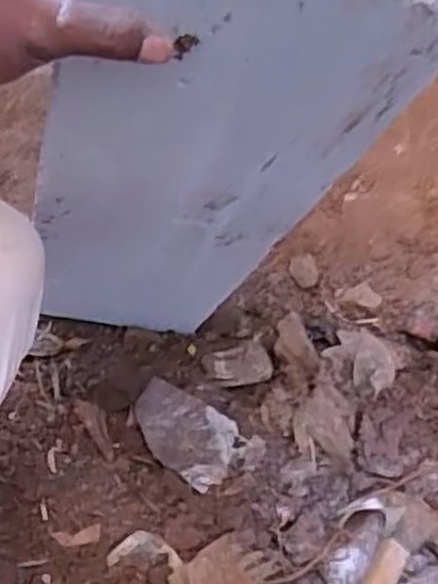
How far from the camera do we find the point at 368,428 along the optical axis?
0.774 m

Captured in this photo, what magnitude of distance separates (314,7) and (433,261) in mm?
673

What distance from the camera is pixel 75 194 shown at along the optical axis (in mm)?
601

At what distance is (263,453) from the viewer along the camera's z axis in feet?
2.422

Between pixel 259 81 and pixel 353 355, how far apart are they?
46.8 centimetres

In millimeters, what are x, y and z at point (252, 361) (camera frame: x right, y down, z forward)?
(35, 78, 864)

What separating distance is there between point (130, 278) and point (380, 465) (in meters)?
0.300

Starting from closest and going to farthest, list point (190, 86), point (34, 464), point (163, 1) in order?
1. point (163, 1)
2. point (190, 86)
3. point (34, 464)

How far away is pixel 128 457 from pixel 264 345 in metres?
0.216

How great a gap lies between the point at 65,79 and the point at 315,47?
142 millimetres

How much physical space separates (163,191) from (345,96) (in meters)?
0.172

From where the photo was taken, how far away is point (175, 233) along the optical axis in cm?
65.5

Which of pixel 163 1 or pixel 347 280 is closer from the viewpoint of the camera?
pixel 163 1

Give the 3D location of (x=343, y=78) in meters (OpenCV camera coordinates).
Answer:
(0.066, -0.114, 0.442)

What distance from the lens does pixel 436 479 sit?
783 millimetres

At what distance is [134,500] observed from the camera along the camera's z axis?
0.715m

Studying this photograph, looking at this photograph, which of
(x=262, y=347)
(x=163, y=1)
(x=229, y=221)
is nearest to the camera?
(x=163, y=1)

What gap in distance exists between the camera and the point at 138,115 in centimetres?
48.9

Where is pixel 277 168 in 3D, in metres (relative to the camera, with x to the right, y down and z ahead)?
(0.038, -0.081, 0.543)

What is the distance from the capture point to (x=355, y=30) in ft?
1.323

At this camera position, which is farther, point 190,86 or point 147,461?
point 147,461

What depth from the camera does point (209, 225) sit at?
63.4 cm

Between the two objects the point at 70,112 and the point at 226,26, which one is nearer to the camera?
the point at 226,26
